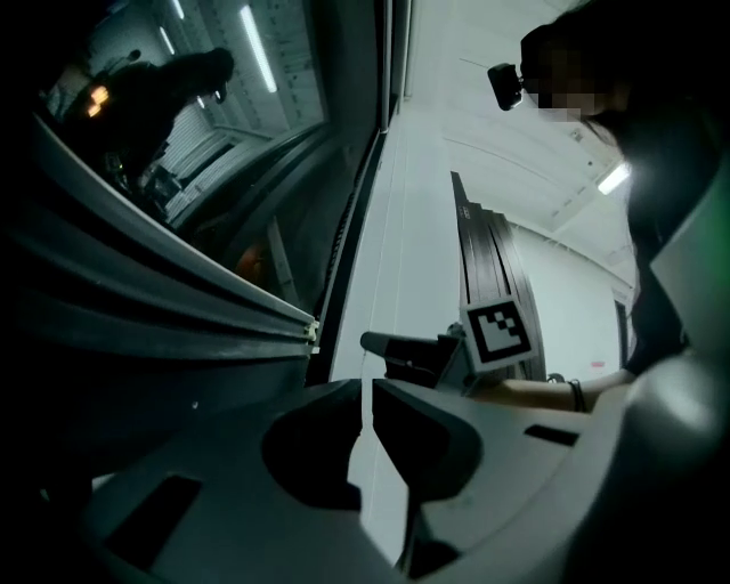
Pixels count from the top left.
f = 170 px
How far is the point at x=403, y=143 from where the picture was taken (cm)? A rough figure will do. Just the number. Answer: 56
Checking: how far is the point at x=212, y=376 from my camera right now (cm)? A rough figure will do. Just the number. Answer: 10
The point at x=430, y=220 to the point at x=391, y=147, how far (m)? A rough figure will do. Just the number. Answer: 0.39
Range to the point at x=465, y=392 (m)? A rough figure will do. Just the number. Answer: 0.12
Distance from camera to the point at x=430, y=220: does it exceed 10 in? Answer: yes
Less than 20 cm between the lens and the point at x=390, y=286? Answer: no
